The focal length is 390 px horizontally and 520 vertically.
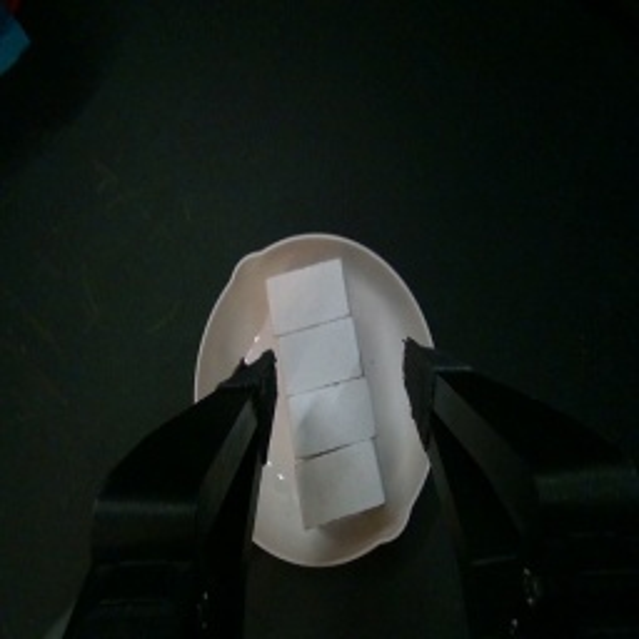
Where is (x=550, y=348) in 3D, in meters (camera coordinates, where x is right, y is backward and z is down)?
(0.136, -0.229, 0.012)

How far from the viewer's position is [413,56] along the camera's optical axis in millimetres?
272

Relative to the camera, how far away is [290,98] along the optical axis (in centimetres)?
26.9

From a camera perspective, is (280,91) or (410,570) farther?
(280,91)

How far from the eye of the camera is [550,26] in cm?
27.1

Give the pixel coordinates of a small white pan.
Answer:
[230,338]

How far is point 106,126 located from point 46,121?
0.045 m

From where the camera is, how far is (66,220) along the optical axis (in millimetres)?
259

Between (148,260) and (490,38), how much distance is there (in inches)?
10.21

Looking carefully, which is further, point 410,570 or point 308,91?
point 308,91

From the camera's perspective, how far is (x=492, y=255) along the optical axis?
0.791 ft

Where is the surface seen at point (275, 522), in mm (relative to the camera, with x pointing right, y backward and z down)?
(-23, -209, 81)

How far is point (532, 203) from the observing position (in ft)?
0.811

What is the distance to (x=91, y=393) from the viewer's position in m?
0.235

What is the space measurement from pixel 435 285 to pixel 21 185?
282 mm

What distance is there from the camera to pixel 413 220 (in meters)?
0.248

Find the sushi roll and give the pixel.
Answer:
(320, 350)

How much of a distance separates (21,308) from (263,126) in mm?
181
